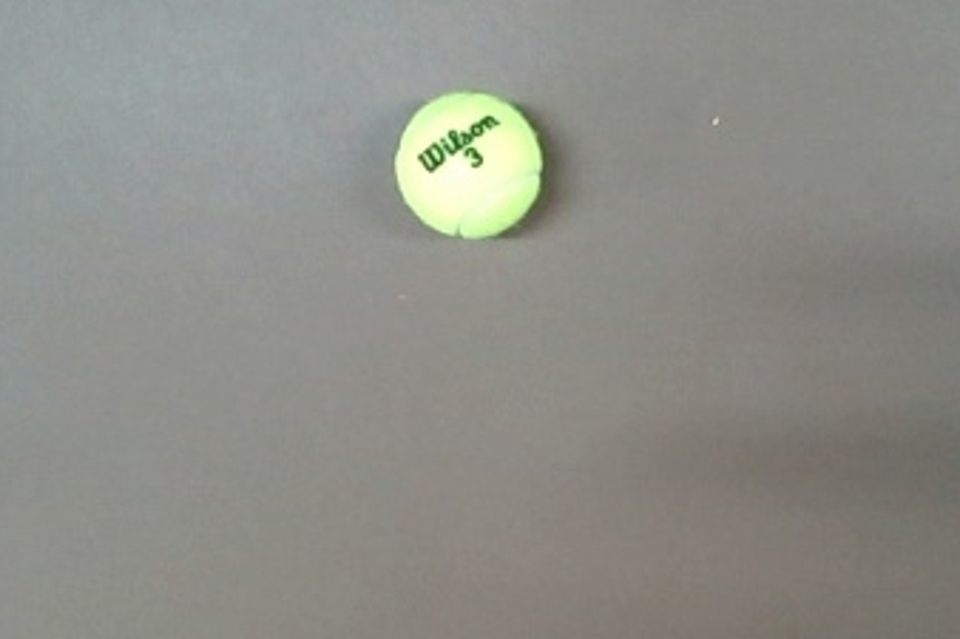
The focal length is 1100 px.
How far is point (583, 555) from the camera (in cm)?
59.8
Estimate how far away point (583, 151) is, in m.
0.556
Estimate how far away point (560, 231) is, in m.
0.564
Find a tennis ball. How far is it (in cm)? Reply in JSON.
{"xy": [464, 166], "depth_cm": 49.7}
